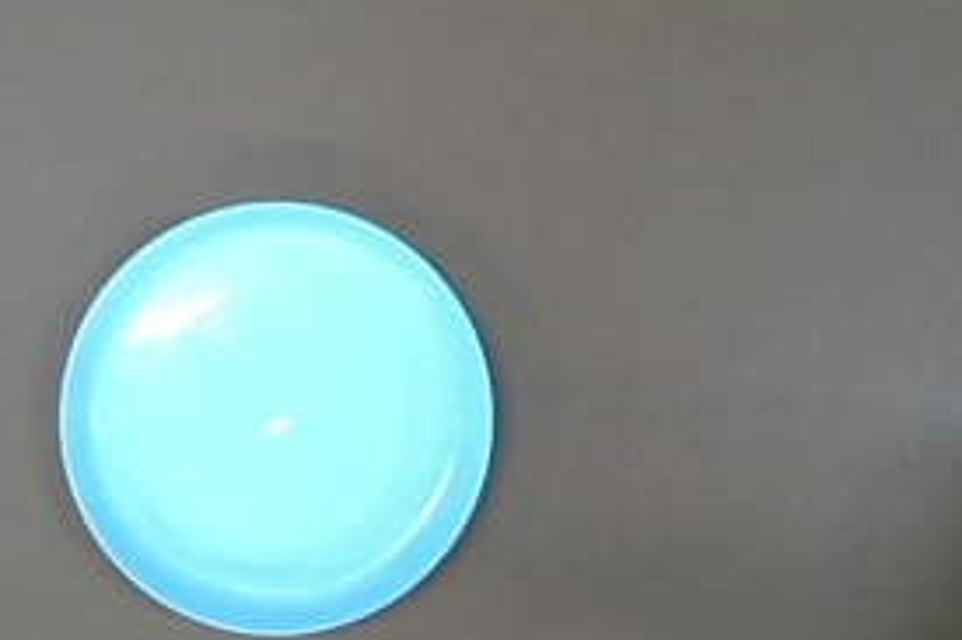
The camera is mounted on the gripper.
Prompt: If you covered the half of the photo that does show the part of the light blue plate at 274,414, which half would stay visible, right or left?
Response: right

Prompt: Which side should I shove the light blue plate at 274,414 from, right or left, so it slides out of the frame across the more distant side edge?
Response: left

